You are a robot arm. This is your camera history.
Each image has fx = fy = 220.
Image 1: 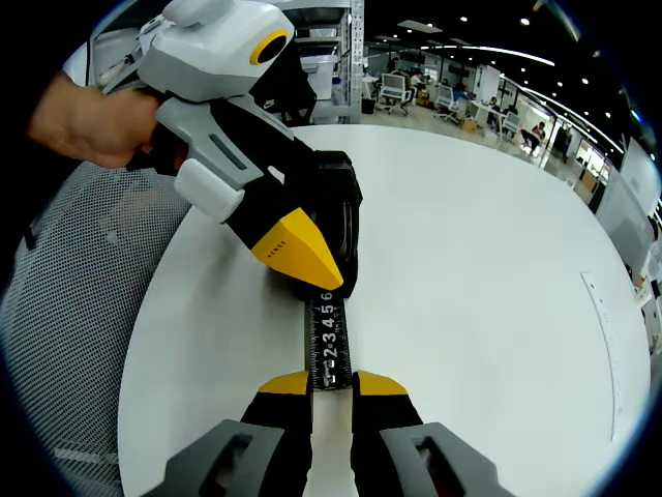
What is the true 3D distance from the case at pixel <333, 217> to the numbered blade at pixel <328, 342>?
approximately 7.5 cm

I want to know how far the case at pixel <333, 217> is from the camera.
approximately 13.4 cm

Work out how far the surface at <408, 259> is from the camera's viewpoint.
approximately 18.5 cm

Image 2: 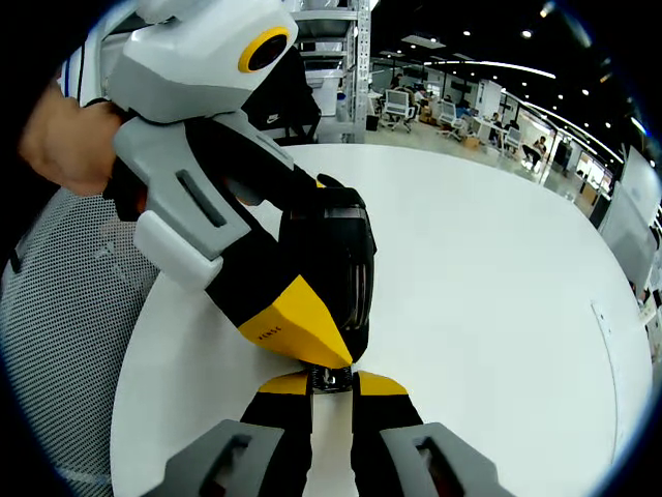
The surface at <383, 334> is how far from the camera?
approximately 14.8 cm

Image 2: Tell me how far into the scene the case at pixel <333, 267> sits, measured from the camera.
approximately 9.1 cm

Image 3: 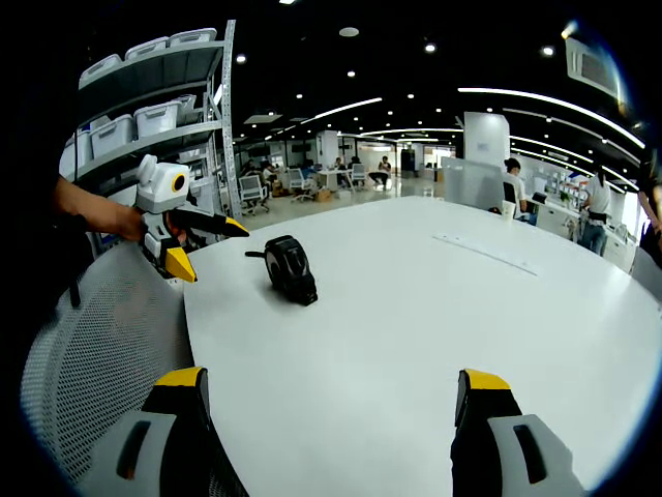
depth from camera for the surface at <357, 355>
approximately 22.2 cm

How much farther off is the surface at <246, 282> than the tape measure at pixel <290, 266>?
approximately 8.1 cm

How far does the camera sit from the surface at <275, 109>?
approximately 408.4 cm

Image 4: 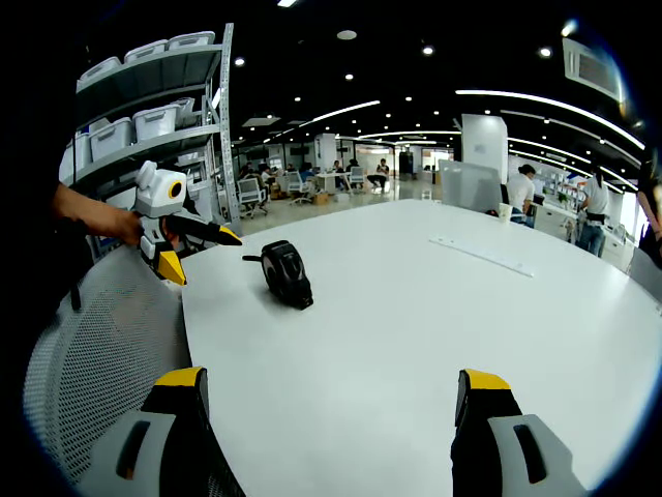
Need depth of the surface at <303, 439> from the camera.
approximately 14.1 cm

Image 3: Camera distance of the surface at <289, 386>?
approximately 18.8 cm

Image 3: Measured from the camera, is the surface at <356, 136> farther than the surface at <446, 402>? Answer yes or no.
yes

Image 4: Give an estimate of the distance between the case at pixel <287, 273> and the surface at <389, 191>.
approximately 513.4 cm

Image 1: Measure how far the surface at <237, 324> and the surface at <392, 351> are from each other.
approximately 11.3 cm

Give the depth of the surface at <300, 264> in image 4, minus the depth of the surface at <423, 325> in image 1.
16.9 cm

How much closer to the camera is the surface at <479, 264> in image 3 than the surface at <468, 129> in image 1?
257.7 cm

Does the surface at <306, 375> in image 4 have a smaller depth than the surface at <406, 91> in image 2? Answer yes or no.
yes

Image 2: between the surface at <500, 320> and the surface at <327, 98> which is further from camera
the surface at <327, 98>

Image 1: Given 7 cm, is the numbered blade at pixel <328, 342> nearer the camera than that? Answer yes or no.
no

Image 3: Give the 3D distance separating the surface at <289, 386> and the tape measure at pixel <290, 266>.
approximately 16.1 cm

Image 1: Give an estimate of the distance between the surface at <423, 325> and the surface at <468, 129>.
approximately 454.3 cm

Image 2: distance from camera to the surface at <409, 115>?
approximately 329.0 cm

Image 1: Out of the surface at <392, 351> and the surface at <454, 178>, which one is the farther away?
the surface at <454, 178>

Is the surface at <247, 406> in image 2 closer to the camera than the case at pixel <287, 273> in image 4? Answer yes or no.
yes

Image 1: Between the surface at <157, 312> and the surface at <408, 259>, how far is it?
approximately 23.4 cm

